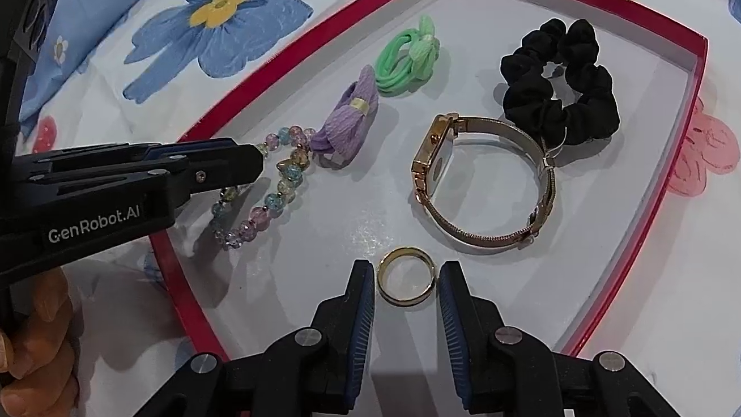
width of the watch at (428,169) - 2.3 inches
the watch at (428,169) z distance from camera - 5.3 inches
